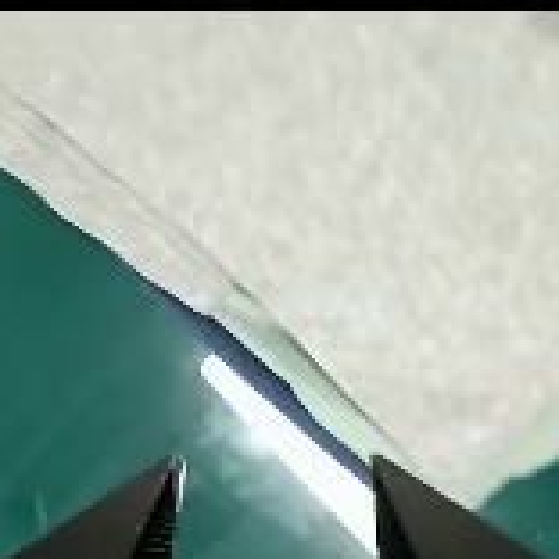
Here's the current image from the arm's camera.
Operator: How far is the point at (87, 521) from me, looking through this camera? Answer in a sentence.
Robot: Along the camera's viewing axis, the point at (87, 521) is 126 millimeters out.
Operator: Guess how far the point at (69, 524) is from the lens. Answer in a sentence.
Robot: The photo places the point at (69, 524) at a depth of 125 millimeters.
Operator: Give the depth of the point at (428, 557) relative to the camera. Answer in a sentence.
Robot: Along the camera's viewing axis, the point at (428, 557) is 126 millimeters out.
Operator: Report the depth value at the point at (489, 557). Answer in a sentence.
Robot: The range from the camera to the point at (489, 557) is 121 millimeters.
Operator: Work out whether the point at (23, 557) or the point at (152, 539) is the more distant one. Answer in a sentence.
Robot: Looking at the point at (23, 557) and the point at (152, 539), the one further back is the point at (152, 539).
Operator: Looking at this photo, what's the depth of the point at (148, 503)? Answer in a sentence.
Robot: The point at (148, 503) is at a depth of 136 millimeters.
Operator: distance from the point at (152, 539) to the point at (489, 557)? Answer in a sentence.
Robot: Between the point at (152, 539) and the point at (489, 557), the distance is 55 millimeters.
